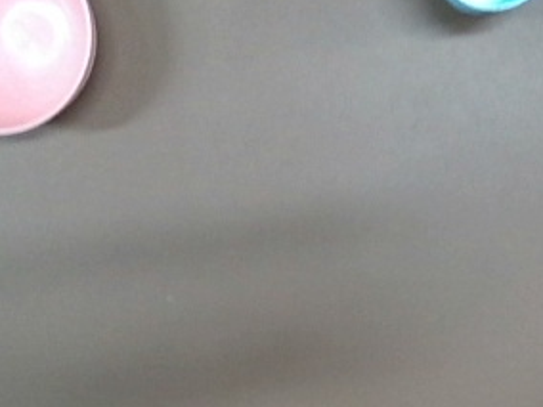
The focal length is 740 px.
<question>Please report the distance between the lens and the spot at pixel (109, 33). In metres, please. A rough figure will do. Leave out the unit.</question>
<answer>0.57</answer>
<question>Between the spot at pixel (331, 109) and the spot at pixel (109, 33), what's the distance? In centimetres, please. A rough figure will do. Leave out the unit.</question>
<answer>17</answer>
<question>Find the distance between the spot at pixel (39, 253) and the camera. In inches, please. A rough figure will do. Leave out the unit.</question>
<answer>24</answer>
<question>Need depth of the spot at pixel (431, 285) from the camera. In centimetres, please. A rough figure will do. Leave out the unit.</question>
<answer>55</answer>
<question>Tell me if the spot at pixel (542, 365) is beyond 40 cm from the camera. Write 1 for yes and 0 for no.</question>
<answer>1</answer>
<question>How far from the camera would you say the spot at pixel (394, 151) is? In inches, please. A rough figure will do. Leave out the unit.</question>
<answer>22</answer>
